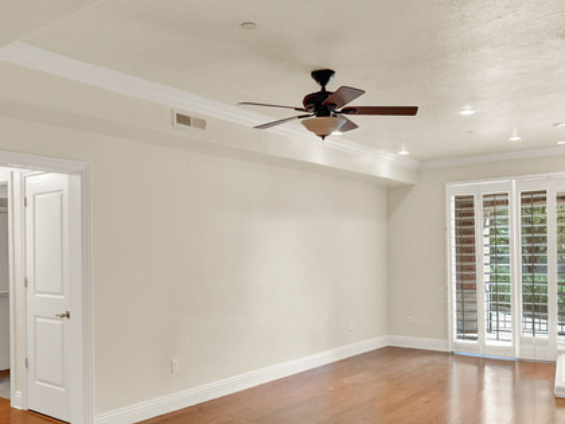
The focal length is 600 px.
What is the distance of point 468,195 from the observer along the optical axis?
320 inches

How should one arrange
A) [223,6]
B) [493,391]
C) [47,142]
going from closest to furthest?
[223,6]
[47,142]
[493,391]

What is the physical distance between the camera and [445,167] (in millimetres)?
8257

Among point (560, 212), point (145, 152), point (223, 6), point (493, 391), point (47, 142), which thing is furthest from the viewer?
point (560, 212)

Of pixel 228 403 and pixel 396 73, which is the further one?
pixel 228 403

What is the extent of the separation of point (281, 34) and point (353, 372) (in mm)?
4382

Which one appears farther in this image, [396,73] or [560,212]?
[560,212]

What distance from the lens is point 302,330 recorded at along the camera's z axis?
681 centimetres

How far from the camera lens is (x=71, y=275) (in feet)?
15.0

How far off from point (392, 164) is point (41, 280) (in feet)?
15.3

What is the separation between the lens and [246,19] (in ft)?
10.9

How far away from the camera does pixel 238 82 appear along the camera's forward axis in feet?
14.6

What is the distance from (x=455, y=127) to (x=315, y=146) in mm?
1398

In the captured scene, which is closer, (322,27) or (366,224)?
(322,27)

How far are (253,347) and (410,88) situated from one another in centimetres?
299

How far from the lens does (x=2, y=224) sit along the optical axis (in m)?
7.03

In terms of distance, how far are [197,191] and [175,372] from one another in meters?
1.62

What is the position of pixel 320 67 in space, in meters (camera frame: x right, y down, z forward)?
(0.25, -0.96, 4.16)

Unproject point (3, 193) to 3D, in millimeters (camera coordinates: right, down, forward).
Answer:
(-2946, -182, 6187)

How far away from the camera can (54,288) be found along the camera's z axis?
15.8 feet

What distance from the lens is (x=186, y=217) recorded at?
5.32 metres

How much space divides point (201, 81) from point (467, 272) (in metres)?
5.06

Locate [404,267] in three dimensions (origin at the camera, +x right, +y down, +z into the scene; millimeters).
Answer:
(1706, 813, 8569)
